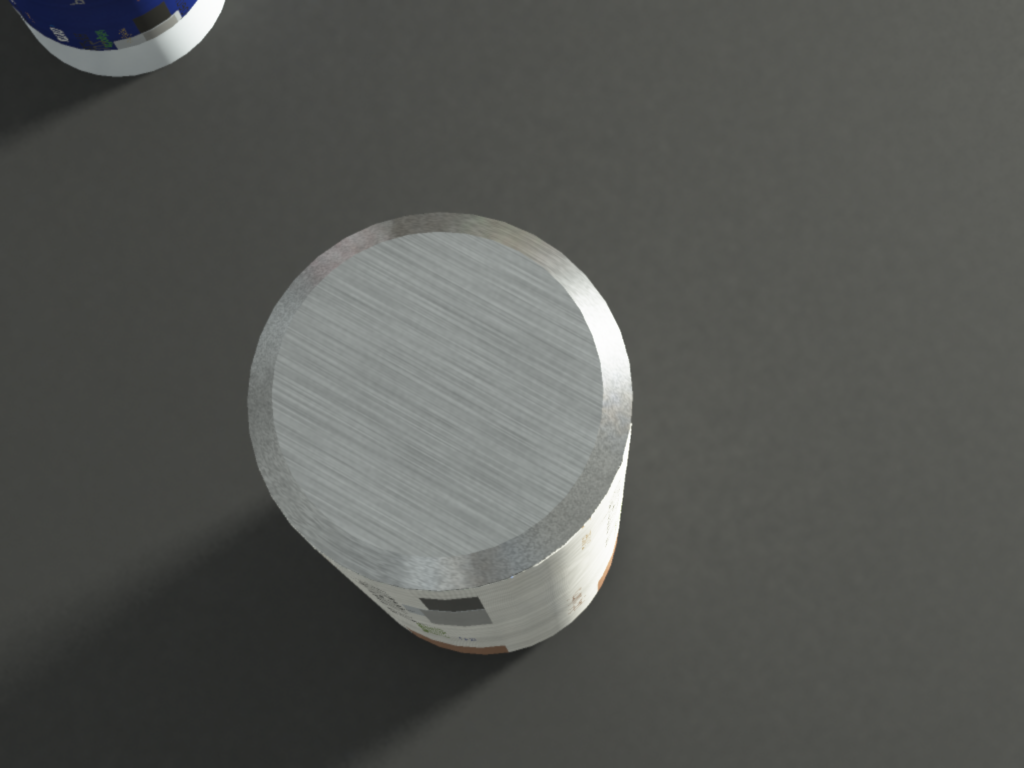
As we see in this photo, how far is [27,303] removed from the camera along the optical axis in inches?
16.01

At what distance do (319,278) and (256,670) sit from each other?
144mm

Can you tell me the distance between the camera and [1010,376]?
0.396 meters

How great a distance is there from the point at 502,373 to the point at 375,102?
16.4cm

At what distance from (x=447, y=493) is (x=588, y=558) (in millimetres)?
52

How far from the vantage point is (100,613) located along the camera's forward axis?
0.393 m

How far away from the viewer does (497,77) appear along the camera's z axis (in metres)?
0.413

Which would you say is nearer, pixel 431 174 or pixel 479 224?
pixel 479 224

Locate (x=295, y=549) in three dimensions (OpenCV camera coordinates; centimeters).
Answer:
(-4.4, 3.4, 39.4)

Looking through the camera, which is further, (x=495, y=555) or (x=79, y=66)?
(x=79, y=66)

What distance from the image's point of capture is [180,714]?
388 mm

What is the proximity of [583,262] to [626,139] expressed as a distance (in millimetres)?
28

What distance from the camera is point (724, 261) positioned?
0.403 m

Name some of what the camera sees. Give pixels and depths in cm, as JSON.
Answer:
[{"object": "can", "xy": [449, 426], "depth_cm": 26.1}]

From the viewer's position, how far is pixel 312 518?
261 mm

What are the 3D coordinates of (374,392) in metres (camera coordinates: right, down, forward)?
(-0.019, 0.001, 0.263)

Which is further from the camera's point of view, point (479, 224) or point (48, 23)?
point (48, 23)

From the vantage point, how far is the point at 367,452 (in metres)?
0.261
